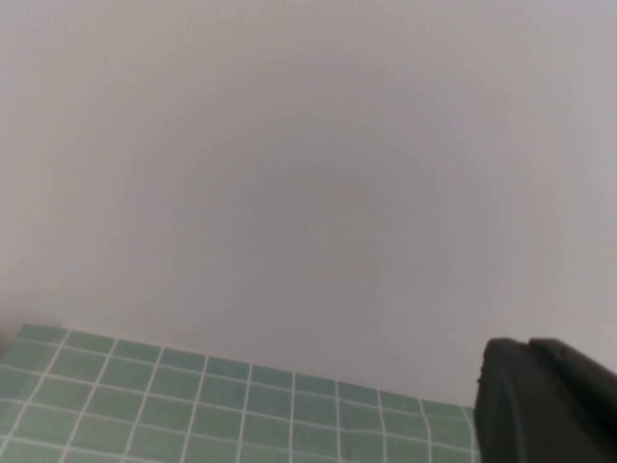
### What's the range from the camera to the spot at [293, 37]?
0.485 meters.

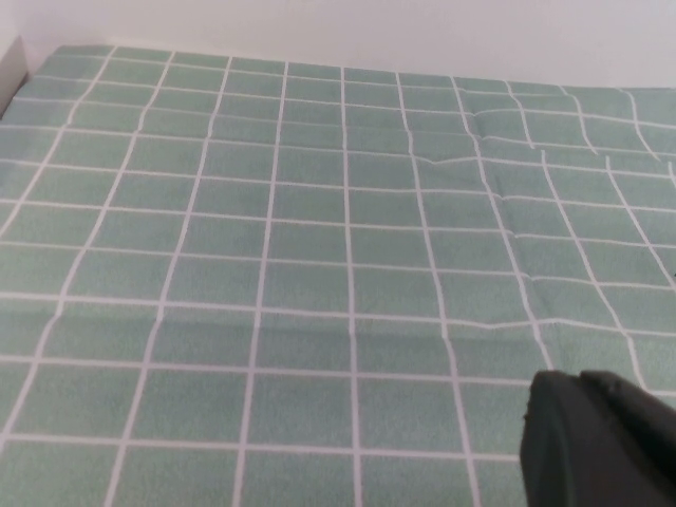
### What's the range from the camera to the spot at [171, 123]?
0.506 meters.

